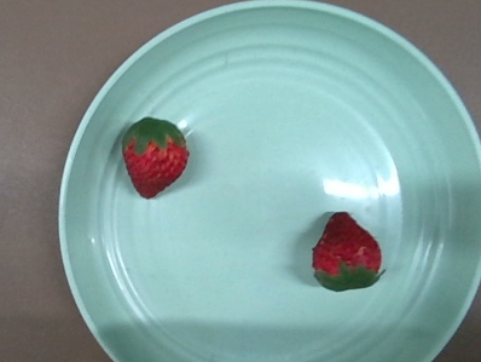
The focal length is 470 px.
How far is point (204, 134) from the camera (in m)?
0.231
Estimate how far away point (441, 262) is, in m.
0.225
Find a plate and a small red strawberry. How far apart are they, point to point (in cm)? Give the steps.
Plate: pixel (311, 113), depth: about 22.9 cm
Small red strawberry: pixel (155, 151), depth: about 20.6 cm
Difference in the image plane: about 7.8 cm
Depth difference = 22.9 - 20.6 = 2.3 cm
Distance = sqrt(difference in the image plane^2 + depth difference^2) = sqrt(7.8^2 + 2.3^2) = 8.1 cm
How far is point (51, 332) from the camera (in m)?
0.250
